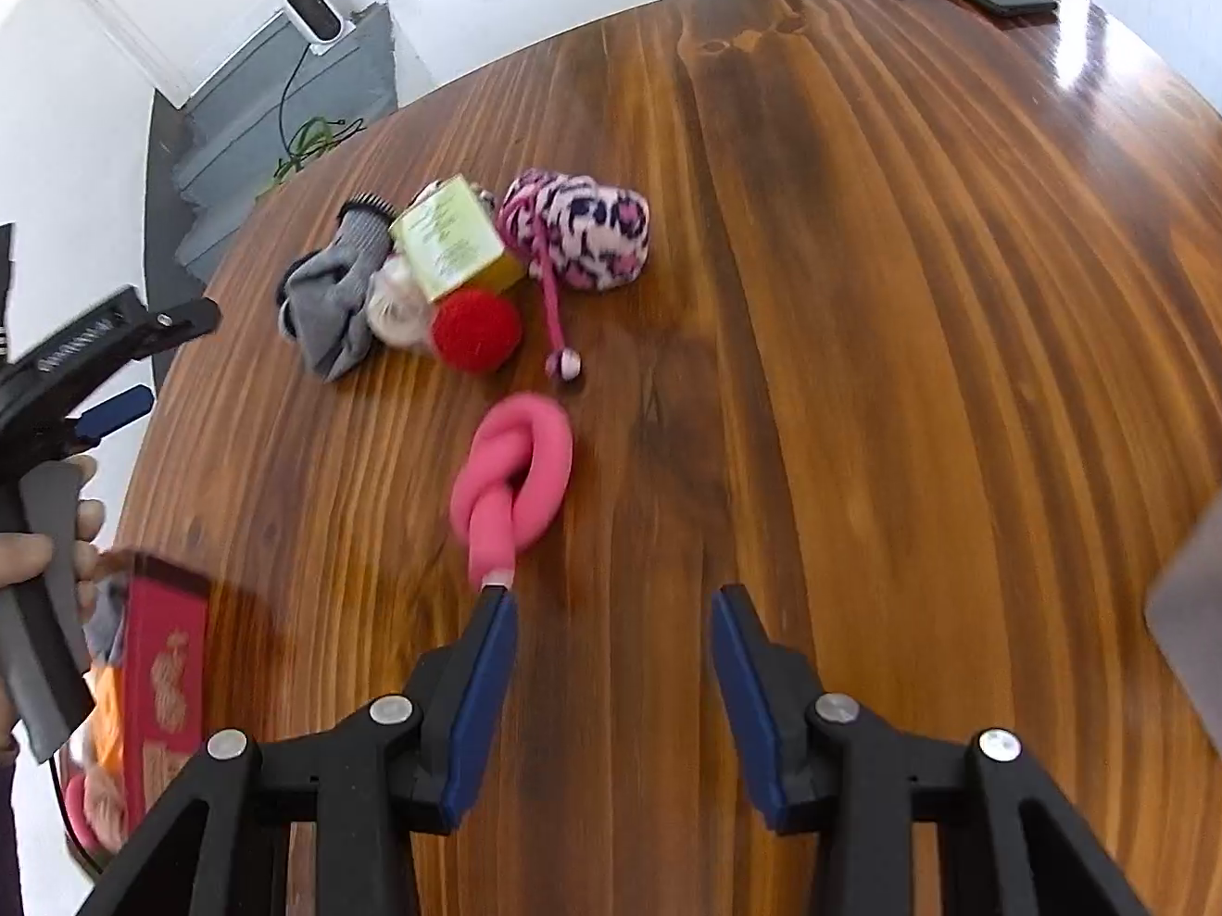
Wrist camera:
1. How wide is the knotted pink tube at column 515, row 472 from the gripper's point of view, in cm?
Maybe 4.3 cm.
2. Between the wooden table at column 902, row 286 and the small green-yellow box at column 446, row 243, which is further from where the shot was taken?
The small green-yellow box, it's more distant.
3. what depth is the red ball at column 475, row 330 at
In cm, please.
Roughly 24.6 cm.
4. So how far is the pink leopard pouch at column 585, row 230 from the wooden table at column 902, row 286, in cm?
Around 13.4 cm.
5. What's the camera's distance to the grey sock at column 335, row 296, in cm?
About 27.2 cm.
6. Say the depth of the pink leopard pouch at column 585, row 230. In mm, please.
The camera is 225 mm from the pink leopard pouch at column 585, row 230.
